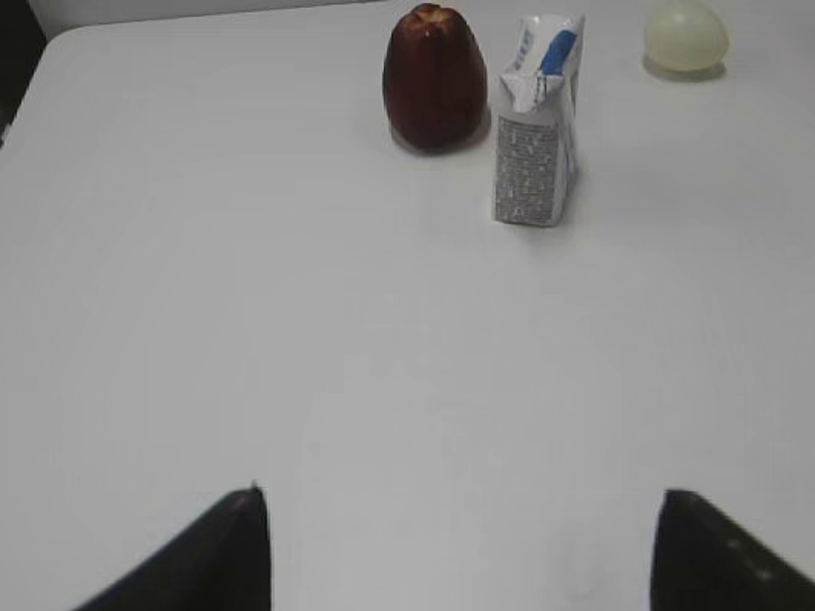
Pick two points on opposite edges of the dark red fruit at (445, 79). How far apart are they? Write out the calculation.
Actual size ≈ 6.7 cm
Edges: (382, 79), (487, 79)
Size in the image = 487 - 382 = 105 px
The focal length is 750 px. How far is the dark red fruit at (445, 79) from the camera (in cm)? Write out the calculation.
Depth = focal length * actual size / size in the image = 750 * 6.7 / 105 = 47.9 cm
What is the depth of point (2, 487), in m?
0.345
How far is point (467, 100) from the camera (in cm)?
48.5
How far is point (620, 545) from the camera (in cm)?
32.9
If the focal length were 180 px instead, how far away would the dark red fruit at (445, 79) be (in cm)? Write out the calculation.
Depth = focal length * actual size / size in the image = 180 * 6.7 / 105 = 11.5 cm
